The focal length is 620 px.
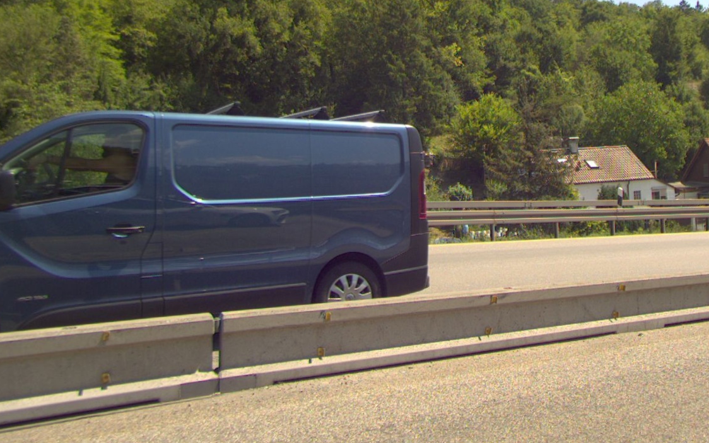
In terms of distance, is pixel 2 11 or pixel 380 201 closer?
pixel 380 201

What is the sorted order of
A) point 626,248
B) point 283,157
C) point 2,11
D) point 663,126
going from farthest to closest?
point 663,126 → point 2,11 → point 626,248 → point 283,157

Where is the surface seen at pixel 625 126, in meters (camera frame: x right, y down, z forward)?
(29.80, -9.97, 64.92)

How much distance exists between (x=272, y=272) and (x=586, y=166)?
52.3 meters

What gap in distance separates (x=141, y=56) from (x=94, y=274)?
70527 mm

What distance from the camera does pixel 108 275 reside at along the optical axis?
5.10 m

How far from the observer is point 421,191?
6065 mm

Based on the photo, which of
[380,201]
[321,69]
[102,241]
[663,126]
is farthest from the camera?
[321,69]

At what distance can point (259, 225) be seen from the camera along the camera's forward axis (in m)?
5.39

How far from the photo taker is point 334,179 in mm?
5759

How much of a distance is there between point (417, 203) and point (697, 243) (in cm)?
979

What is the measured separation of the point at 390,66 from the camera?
61.9 m

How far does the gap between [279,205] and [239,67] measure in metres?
68.6

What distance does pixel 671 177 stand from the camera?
2422 inches

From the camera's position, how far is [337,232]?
579 cm

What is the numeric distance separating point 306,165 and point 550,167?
1533 inches

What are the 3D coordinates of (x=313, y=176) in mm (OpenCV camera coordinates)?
(-361, -400, 5705)

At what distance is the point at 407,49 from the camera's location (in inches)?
2443

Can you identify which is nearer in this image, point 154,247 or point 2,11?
point 154,247

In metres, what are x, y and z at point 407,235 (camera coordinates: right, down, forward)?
(0.53, 0.14, 6.12)

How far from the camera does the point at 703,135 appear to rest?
5789cm

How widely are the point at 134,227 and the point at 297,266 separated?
135 cm

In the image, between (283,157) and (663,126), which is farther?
(663,126)
